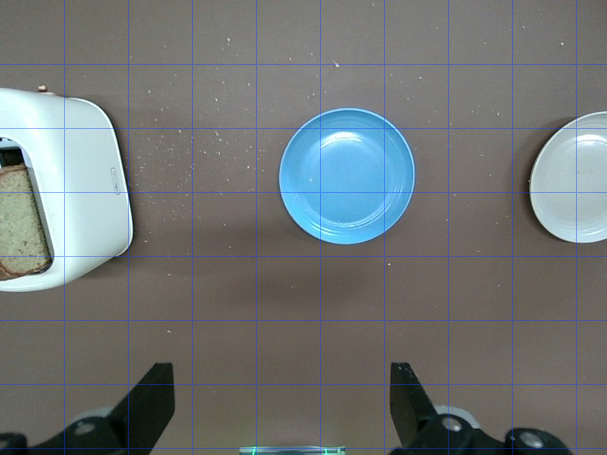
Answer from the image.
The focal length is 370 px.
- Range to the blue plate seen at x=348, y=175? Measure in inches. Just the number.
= 21.8
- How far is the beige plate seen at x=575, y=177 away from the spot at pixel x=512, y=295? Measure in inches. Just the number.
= 8.3
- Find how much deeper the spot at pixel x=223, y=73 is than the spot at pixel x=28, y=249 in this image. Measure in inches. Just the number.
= 5.4
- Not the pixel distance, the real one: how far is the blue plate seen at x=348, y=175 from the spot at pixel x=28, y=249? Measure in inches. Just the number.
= 16.1
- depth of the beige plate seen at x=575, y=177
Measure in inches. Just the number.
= 22.1
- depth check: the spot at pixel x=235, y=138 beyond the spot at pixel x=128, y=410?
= yes
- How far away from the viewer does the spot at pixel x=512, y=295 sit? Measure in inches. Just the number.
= 24.3
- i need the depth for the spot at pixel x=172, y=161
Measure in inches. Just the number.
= 21.6
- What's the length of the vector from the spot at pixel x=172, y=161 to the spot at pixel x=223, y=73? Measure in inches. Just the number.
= 5.8
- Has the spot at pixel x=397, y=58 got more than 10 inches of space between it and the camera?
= yes
